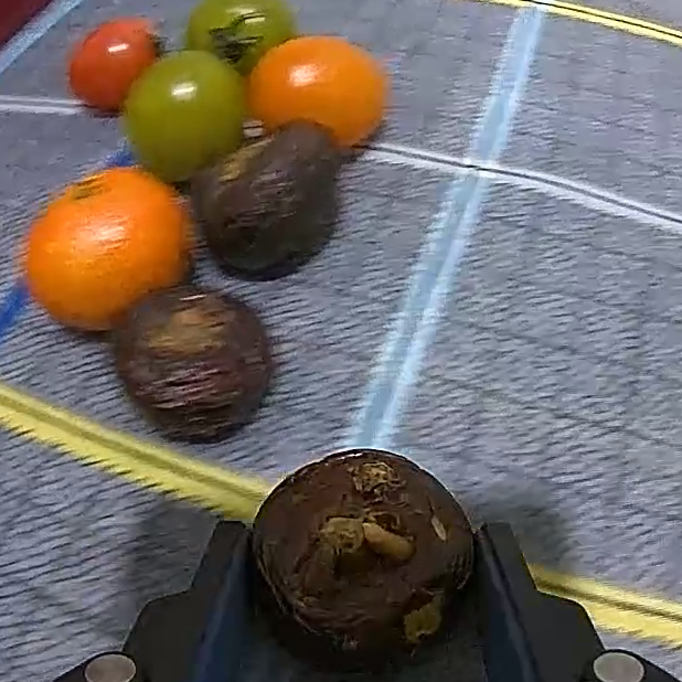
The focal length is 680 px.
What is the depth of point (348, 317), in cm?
15.9
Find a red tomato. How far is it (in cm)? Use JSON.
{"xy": [110, 59], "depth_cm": 19.0}
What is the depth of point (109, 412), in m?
0.148
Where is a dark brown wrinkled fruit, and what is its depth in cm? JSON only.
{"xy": [362, 546], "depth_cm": 10.4}
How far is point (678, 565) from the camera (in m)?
0.123
